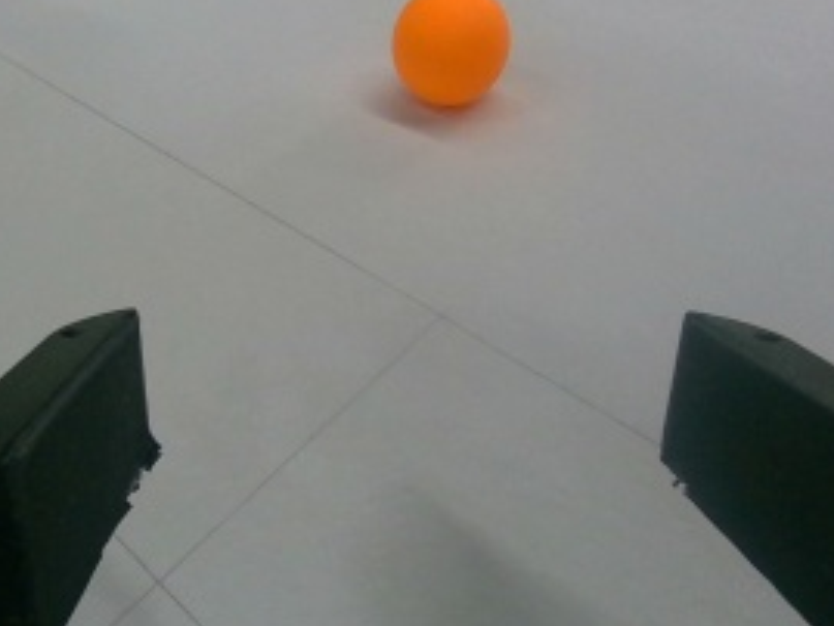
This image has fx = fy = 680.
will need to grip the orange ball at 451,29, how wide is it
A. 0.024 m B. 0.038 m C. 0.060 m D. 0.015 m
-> B
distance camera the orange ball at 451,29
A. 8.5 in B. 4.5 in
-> A
